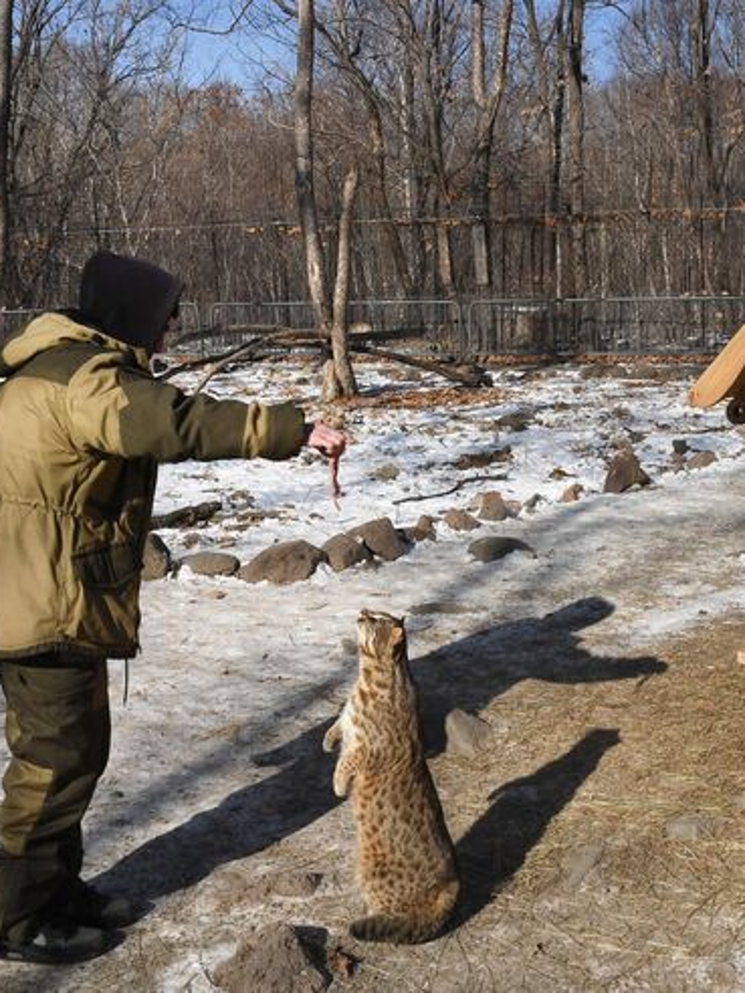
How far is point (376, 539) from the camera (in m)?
8.551
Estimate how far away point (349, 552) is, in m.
8.312
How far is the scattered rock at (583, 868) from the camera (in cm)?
431.6
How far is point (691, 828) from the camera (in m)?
4.527
